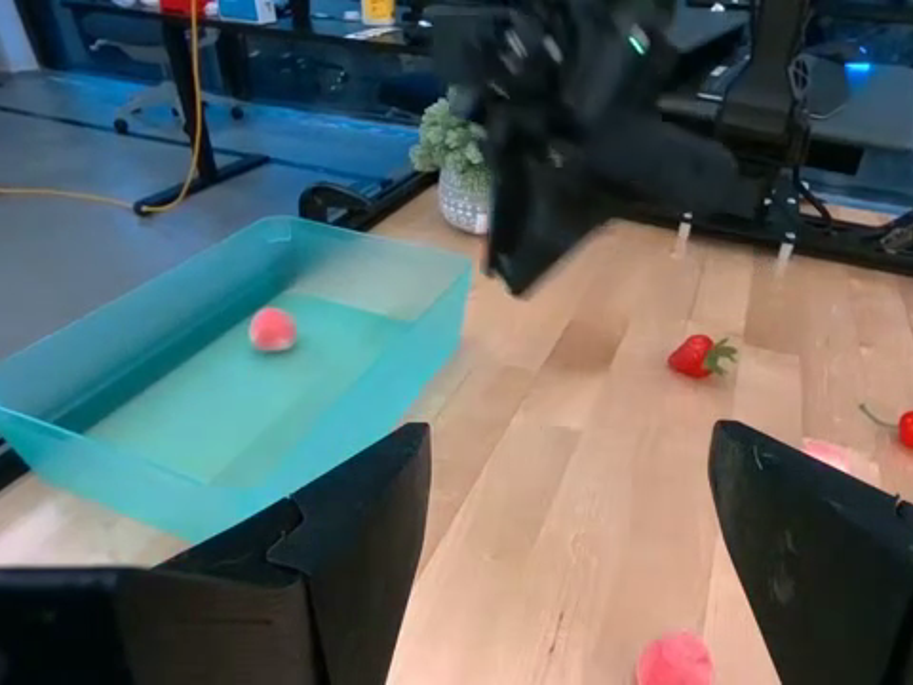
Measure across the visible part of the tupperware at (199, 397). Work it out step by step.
Real span ~ 29.0 cm
Edge pixels: (45, 481), (460, 256)
Span in the image = sqrt((460 - 45)**2 + (481 - 256)**2) = 472 px
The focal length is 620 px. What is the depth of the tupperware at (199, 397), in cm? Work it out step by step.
Depth = focal length * real span / span in the image = 620 * 29.0 / 472 = 38.1 cm
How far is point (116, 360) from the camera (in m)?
0.395
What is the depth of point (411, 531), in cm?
9.6
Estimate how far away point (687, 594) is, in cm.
31.5
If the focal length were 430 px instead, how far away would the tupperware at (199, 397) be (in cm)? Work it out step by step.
Depth = focal length * real span / span in the image = 430 * 29.0 / 472 = 26.4 cm
